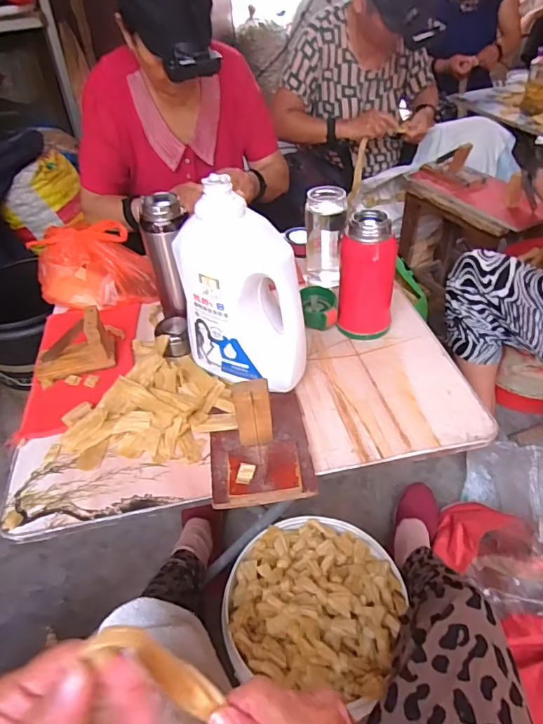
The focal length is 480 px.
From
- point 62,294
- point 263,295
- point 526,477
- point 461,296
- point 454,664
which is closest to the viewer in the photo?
point 454,664

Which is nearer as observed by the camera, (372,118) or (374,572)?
(374,572)

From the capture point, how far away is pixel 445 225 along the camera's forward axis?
150.8 centimetres

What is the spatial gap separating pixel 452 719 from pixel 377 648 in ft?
0.735

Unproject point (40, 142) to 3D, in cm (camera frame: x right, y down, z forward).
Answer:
(-84.7, -80.3, 174.6)

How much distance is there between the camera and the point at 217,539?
103.1 centimetres

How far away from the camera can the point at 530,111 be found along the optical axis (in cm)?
154.4

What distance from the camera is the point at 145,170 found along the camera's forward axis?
1.139 meters

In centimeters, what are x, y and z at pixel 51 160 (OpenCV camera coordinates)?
(-80.4, -73.7, 174.3)

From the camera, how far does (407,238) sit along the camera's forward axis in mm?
1437

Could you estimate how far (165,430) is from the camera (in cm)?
60.6

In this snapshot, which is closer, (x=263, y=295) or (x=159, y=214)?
(x=263, y=295)

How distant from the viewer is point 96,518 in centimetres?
54.3

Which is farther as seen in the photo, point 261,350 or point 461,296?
point 461,296

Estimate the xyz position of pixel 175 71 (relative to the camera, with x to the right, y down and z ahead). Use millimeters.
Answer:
(-178, -535, 880)

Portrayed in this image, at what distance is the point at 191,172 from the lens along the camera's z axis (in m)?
1.157

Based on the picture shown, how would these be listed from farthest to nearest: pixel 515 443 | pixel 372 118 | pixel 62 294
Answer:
pixel 372 118 → pixel 515 443 → pixel 62 294

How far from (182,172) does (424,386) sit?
818 mm

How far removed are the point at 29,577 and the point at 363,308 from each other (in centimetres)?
88.3

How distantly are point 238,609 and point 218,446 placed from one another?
25.1cm

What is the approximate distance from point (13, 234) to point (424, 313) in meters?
1.497

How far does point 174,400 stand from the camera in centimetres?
61.7

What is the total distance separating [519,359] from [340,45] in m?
1.017
